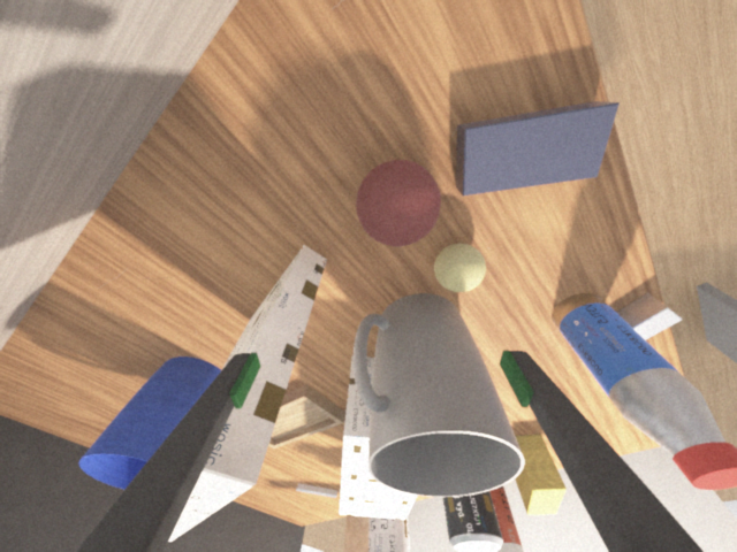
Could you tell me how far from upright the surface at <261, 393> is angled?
0 degrees.
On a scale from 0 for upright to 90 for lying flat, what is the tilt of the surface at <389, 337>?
4 degrees.
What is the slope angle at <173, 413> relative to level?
88 degrees.
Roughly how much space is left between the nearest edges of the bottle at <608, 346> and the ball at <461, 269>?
101 mm.
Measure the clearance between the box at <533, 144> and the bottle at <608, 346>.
122 mm.
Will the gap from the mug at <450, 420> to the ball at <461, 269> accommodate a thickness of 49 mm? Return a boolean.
False
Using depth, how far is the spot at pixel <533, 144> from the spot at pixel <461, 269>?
90 mm.
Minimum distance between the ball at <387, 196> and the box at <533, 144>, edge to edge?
17 mm.
